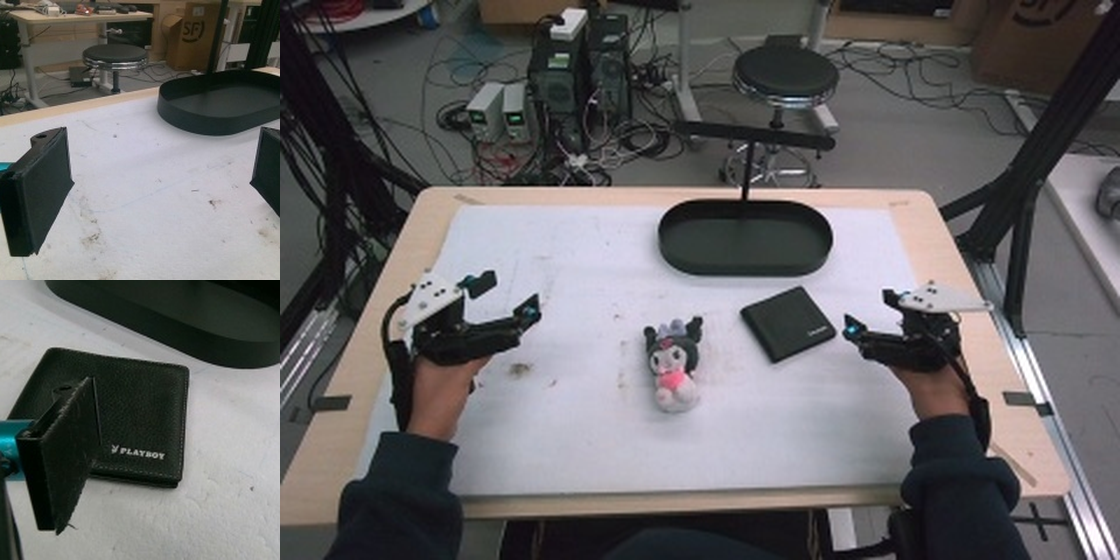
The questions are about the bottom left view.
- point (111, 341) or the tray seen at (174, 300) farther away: the tray seen at (174, 300)
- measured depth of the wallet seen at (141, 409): 8 in
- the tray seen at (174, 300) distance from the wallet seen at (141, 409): 7 in
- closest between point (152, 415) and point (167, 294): point (152, 415)
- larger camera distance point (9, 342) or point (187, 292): point (187, 292)
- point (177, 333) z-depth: 10 in
